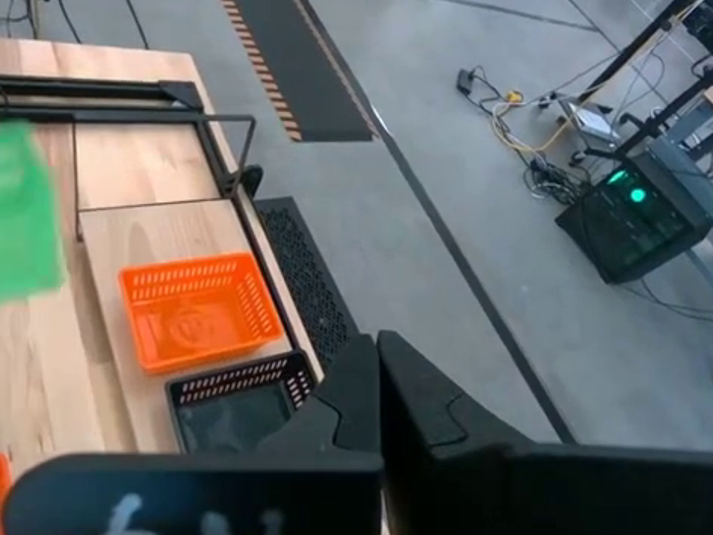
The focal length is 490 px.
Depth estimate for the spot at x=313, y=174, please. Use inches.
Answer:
88.0 inches, roughly.
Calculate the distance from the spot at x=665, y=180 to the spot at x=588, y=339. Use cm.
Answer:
roughly 95.1 centimeters
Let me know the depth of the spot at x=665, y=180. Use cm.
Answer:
Estimated at 263.7 centimeters.
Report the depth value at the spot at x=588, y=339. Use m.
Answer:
The camera is 2.454 meters from the spot at x=588, y=339.
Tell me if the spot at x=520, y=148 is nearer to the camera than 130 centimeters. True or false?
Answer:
false
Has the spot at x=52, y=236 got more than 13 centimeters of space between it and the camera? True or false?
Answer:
true
